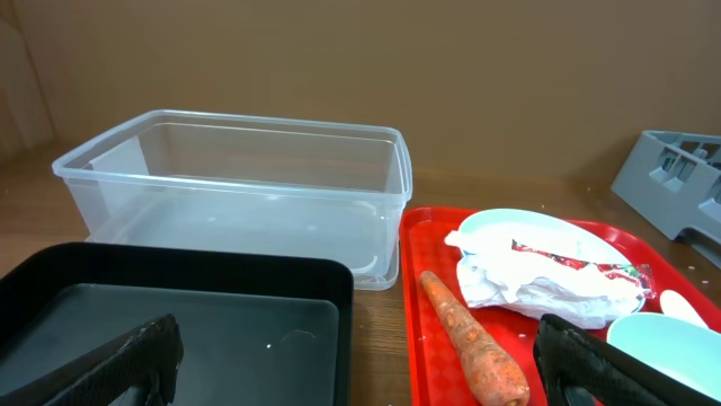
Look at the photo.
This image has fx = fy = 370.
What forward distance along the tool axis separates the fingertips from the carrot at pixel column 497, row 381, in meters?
approx. 0.093 meters

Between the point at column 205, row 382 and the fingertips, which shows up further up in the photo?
the fingertips

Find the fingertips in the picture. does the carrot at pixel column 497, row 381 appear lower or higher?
lower

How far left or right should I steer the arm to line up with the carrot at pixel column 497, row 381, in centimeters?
9.1 centimeters right

